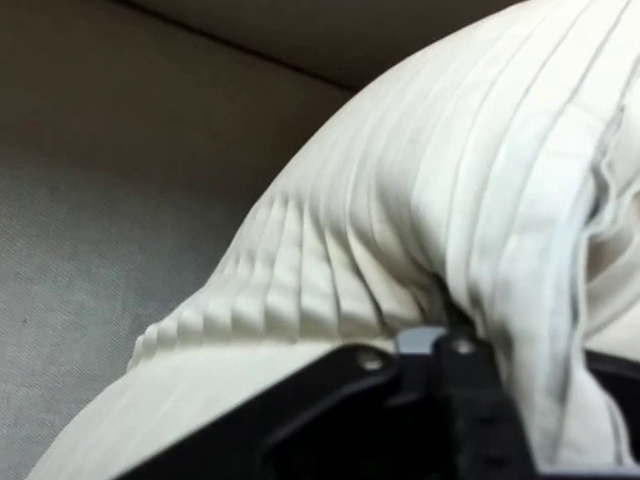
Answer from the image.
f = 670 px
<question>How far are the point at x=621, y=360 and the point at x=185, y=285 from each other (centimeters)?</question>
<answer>about 31.3 cm</answer>
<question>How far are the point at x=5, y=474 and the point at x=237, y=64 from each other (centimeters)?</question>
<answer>about 28.6 cm</answer>
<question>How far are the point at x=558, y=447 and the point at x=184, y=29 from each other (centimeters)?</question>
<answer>about 40.3 cm</answer>
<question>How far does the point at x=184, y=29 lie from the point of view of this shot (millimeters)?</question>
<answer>about 450 mm</answer>
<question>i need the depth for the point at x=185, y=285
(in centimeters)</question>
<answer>about 40.5 cm</answer>
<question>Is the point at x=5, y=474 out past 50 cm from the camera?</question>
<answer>no</answer>
